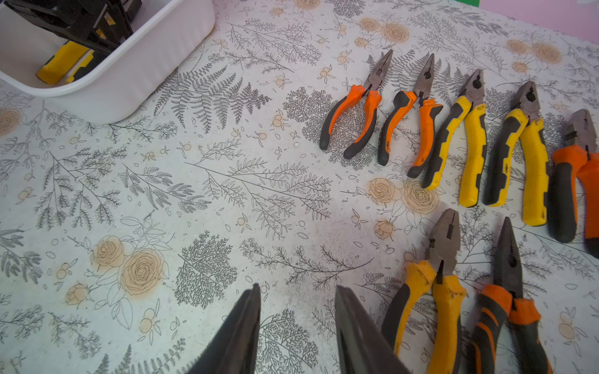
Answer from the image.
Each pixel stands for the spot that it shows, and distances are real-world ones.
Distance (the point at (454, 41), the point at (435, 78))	81 millimeters
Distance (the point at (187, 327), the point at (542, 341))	309 millimeters
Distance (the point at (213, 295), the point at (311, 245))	100 millimeters
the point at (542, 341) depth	182 millimeters
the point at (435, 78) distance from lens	284 millimeters
